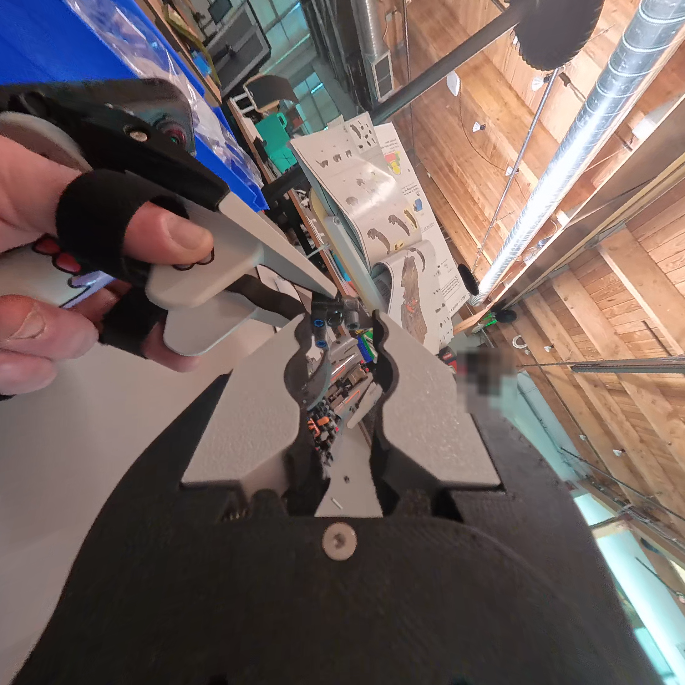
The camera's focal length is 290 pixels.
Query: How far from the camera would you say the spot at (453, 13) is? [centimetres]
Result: 366.2 centimetres or so.
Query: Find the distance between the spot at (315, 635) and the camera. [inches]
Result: I'd estimate 1.6 inches.
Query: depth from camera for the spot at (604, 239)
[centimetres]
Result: About 302.0 centimetres.
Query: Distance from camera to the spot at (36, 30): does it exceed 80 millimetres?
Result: yes
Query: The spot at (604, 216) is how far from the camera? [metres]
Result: 2.371 metres from the camera.
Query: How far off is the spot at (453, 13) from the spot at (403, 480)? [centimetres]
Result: ~571.7 centimetres
